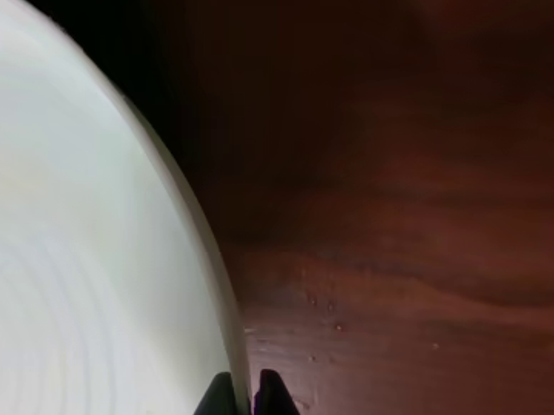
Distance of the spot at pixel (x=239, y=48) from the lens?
Maybe 19.8 centimeters.
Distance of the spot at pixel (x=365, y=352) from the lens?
Maybe 19.9 centimeters.
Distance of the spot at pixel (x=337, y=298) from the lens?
Maybe 19.9 centimeters.
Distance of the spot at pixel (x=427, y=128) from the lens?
Maybe 19.3 centimeters.
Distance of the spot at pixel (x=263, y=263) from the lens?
Maybe 20.2 centimeters.
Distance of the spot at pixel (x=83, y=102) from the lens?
Maybe 12.0 centimeters.
